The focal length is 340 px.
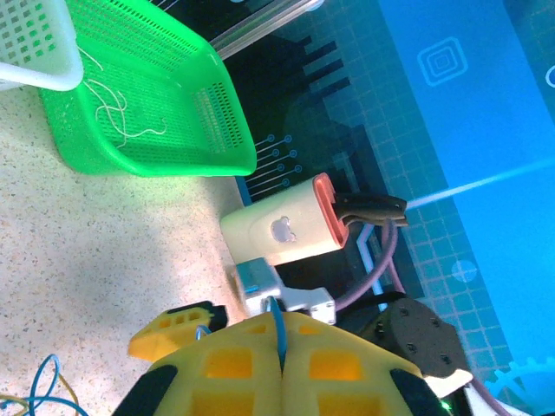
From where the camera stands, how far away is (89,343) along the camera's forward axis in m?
0.347

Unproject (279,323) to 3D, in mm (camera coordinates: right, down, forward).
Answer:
(1, 28, 80)

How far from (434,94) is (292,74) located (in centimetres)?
30.6

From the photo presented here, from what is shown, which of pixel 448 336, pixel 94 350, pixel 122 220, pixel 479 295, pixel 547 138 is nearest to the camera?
pixel 448 336

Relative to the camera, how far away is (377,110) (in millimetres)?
699

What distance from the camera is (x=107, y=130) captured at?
457 mm

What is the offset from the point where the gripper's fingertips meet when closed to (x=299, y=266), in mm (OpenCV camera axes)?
(49, 100, 680)

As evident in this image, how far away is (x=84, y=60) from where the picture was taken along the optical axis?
461 mm

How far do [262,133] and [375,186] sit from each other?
0.291 metres

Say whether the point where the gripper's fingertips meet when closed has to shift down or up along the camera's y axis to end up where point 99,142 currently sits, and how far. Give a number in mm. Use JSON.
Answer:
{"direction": "up", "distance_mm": 97}

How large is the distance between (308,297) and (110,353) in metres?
0.270

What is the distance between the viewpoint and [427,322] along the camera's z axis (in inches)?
9.55

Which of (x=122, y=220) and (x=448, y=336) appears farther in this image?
(x=122, y=220)

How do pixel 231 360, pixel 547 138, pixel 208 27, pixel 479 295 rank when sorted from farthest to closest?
pixel 208 27, pixel 479 295, pixel 547 138, pixel 231 360

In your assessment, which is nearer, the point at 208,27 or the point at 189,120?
the point at 189,120

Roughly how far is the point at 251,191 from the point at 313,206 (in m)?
0.287

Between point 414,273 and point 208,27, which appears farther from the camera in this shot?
point 208,27

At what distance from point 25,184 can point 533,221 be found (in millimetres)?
767

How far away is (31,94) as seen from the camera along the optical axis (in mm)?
379

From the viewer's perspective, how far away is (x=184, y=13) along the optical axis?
695 mm

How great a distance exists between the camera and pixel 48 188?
1.192ft

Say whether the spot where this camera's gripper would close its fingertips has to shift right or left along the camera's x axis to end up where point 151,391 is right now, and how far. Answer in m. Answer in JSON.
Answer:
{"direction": "left", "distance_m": 0.022}

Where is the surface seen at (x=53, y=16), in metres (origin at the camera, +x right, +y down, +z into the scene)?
(-0.213, -0.182, 0.317)

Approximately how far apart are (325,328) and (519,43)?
29.14 inches

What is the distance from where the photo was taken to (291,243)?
59.1cm

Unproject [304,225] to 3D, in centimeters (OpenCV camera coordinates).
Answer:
(4.6, 3.1, 57.4)

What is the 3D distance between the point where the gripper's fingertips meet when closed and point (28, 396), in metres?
0.315
